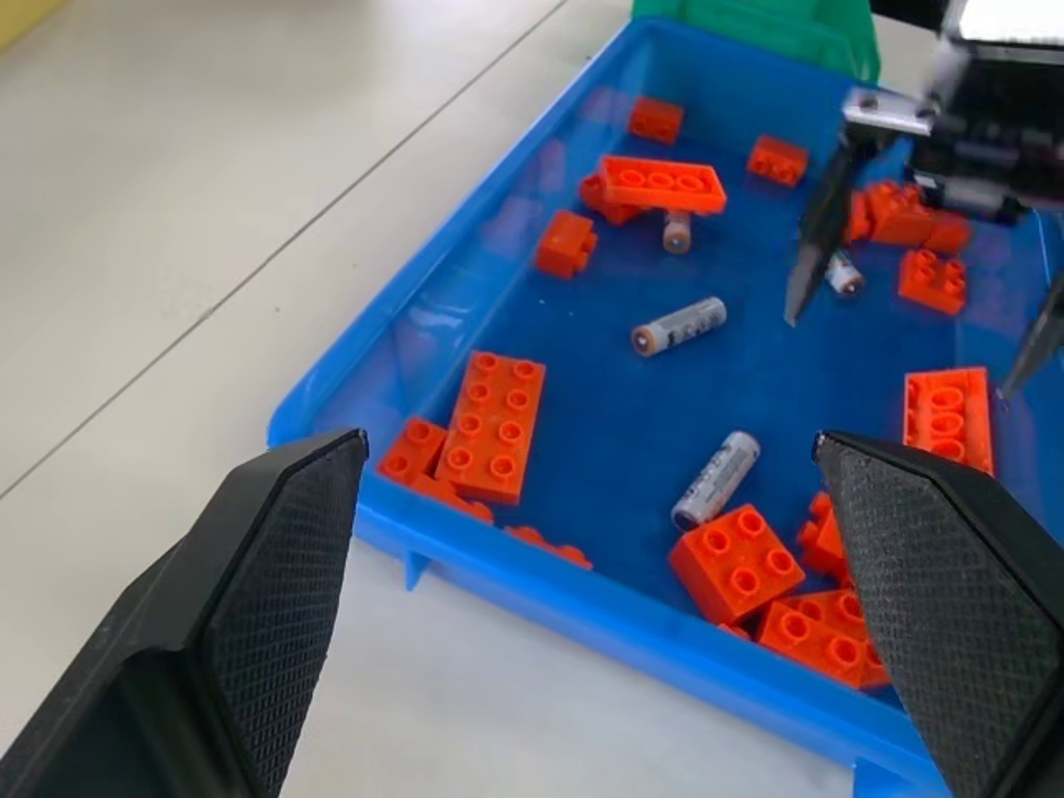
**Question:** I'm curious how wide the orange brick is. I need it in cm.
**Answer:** 3

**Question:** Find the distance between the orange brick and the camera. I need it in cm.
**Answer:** 21

